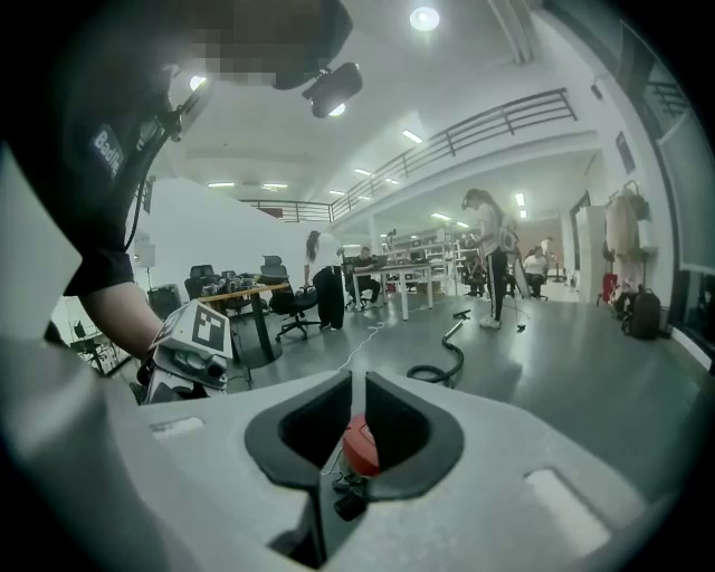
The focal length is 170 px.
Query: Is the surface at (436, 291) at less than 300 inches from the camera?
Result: yes
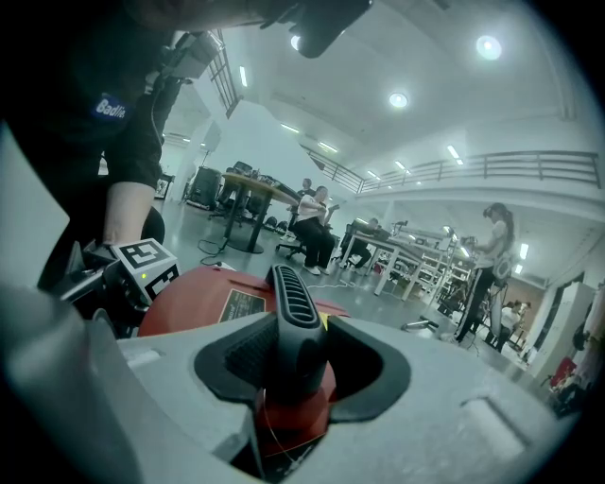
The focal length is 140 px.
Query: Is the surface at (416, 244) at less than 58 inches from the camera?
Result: no
